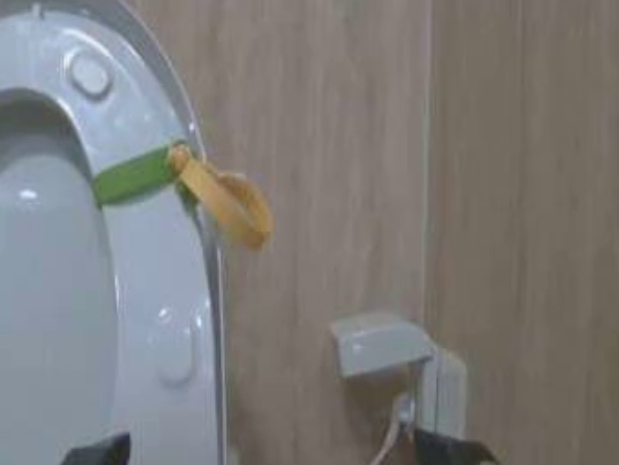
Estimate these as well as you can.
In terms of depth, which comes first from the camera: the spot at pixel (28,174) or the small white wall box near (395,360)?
The spot at pixel (28,174) is nearer.
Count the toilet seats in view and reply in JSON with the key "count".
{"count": 1}
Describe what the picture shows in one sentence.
A raised white toilet seat with a green and yellow strap looped around it is on the left, and a white fixture is mounted on the wood-look wall to the right.
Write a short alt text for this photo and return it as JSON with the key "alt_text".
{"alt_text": "A raised white toilet seat with a green and yellow strap, beside a wood-look wall with a white fixture"}
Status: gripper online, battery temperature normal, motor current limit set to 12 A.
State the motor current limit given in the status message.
12 A
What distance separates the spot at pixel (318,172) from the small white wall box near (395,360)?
roughly 9.3in
